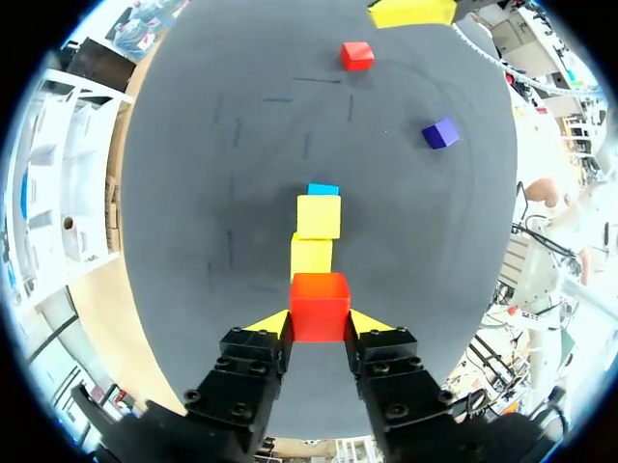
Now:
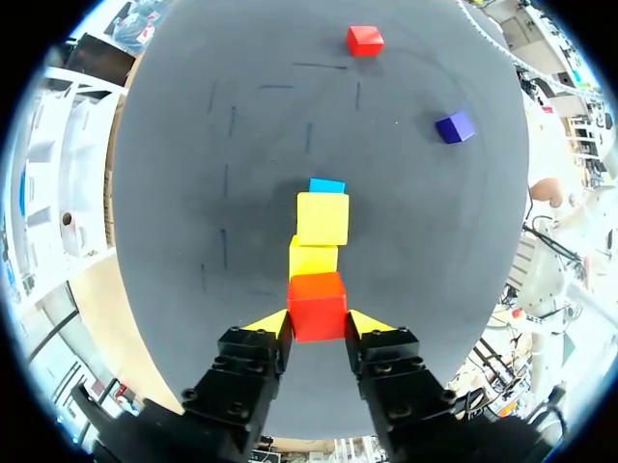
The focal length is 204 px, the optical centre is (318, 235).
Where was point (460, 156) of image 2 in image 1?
[446, 160]
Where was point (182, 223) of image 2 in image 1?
[189, 225]
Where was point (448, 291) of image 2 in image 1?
[440, 288]
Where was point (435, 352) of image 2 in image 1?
[432, 351]
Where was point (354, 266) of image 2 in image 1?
[350, 264]
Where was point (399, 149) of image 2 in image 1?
[389, 156]
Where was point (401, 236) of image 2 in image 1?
[392, 235]
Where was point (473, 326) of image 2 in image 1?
[467, 323]
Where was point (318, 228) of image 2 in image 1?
[315, 227]
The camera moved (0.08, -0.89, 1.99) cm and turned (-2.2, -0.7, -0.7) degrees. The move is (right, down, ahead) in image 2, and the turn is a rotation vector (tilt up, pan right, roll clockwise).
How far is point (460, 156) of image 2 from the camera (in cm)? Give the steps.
Match in image 1: (446, 160)
Lens distortion: too large to triangulate
Depth by eye: about 19.5 cm
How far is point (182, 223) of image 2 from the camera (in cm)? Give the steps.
Match in image 1: (189, 225)
Lens distortion: too large to triangulate
Depth by eye: about 20.3 cm
